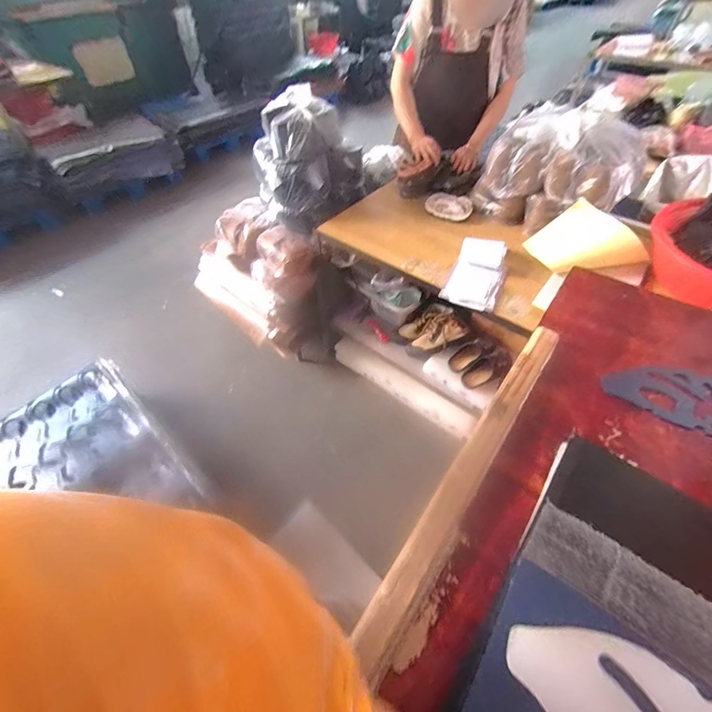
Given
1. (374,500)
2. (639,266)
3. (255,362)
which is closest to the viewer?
(639,266)

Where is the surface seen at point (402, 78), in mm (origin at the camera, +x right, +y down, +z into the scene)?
(169, -1010, 1223)

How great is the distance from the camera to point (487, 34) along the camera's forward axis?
3.672 ft

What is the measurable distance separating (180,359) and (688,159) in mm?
3120

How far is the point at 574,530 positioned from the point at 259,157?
129.5 centimetres

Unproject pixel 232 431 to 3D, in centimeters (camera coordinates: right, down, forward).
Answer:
(-65.1, 40.0, 177.1)

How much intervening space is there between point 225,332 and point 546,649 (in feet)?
5.718

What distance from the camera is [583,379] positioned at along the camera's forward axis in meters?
0.497

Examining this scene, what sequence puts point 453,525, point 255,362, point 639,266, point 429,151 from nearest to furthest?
point 453,525, point 639,266, point 429,151, point 255,362

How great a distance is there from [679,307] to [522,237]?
603 millimetres

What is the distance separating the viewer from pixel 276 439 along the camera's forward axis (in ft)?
5.611

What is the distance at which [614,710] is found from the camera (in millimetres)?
256

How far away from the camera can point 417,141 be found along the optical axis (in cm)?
127.2

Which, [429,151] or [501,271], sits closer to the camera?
[501,271]

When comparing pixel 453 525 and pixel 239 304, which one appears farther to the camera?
pixel 239 304

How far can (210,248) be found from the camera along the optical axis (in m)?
1.635

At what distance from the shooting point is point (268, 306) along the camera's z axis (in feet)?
4.658

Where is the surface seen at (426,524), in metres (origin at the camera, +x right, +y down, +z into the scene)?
(0.078, 0.186, 0.370)

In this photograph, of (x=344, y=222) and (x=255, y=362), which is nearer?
(x=344, y=222)

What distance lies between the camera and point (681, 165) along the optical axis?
1.899 m

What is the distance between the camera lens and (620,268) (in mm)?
960

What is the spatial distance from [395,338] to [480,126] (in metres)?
0.884

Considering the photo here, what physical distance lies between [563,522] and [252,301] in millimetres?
1407
